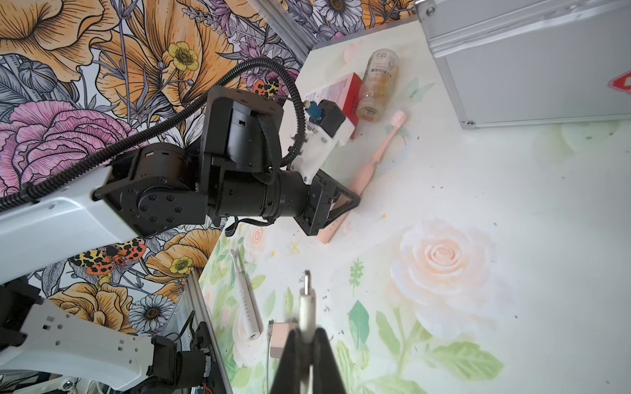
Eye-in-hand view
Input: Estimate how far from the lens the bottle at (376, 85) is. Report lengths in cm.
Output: 38cm
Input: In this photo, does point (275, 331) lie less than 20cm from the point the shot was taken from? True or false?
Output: False
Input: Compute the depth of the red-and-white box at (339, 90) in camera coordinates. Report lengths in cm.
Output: 43cm
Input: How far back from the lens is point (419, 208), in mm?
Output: 300mm
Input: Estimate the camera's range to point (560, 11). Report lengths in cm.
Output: 16cm
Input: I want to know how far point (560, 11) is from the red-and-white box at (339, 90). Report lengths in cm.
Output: 30cm
